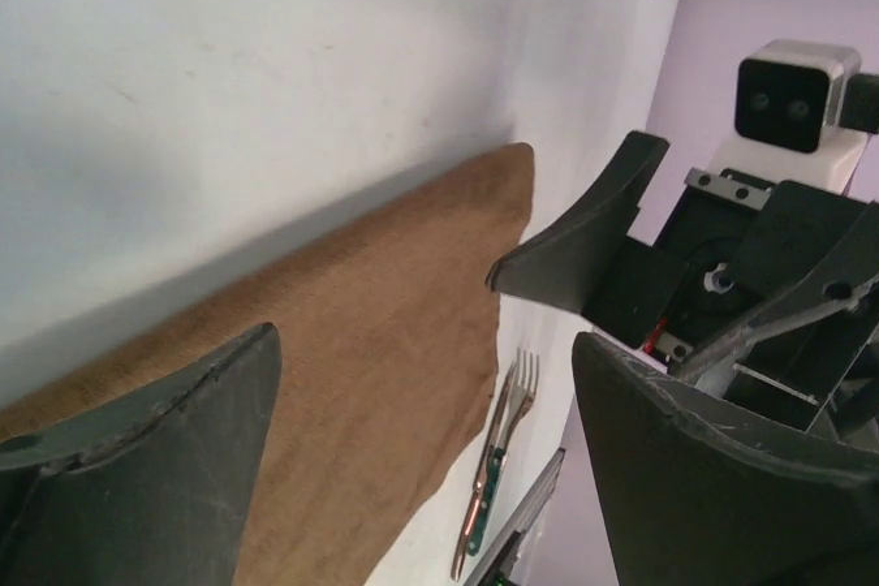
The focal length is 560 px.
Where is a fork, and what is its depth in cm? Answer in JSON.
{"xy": [525, 390], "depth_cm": 54.4}
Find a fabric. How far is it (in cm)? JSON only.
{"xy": [379, 305], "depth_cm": 25.5}
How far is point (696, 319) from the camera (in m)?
0.271
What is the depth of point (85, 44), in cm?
11.9
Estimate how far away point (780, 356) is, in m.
0.214
